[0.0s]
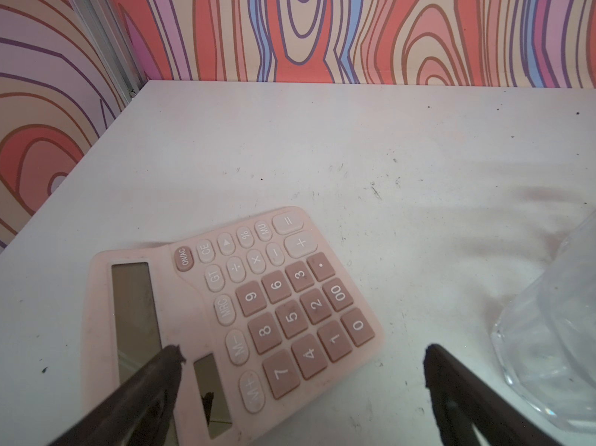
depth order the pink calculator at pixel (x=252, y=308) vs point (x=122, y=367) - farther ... pink calculator at pixel (x=252, y=308)
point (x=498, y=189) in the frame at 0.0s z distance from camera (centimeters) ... 23
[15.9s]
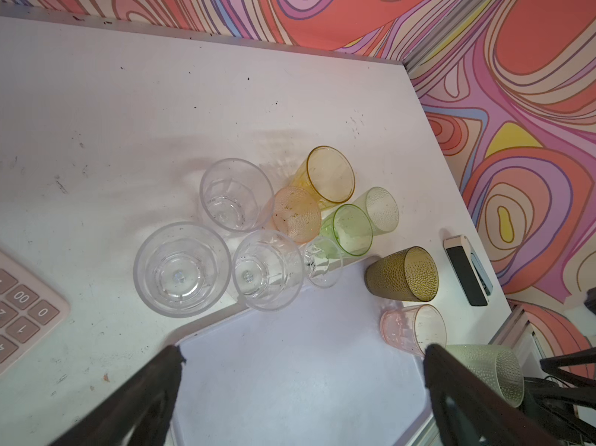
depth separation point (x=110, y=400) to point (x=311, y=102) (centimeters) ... 43
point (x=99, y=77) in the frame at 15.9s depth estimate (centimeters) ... 33
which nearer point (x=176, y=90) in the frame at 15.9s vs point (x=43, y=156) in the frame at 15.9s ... point (x=43, y=156) in the frame at 15.9s
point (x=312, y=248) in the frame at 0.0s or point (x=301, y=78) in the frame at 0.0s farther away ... point (x=301, y=78) in the frame at 0.0s
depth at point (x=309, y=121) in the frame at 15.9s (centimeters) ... 48
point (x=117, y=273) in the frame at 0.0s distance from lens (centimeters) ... 15
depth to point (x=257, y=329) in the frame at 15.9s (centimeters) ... 34
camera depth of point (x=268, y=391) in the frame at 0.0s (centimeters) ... 13
